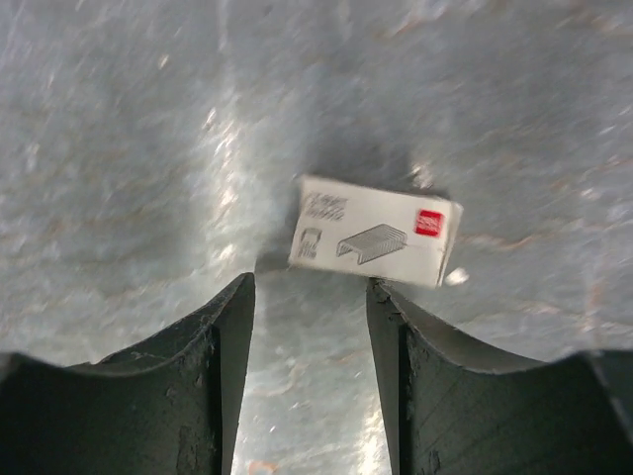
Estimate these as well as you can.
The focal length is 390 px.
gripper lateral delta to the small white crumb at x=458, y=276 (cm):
5.9 to the right
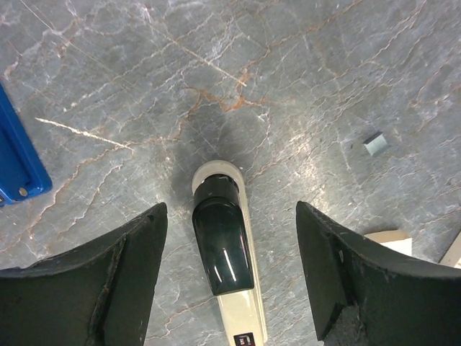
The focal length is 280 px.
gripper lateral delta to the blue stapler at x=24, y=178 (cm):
13.6 to the left
